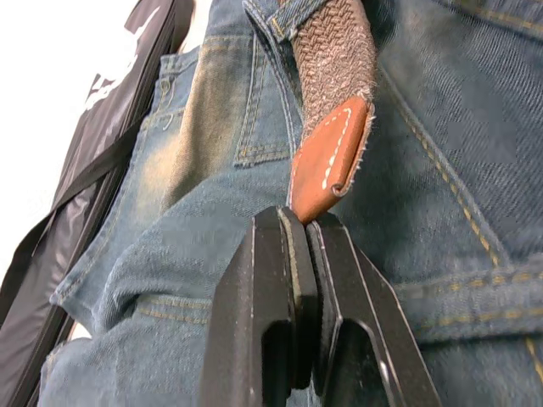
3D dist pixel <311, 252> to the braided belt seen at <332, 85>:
2.3in
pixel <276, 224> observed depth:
2.9in
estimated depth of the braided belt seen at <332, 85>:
4.1in
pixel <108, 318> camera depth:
5.5in
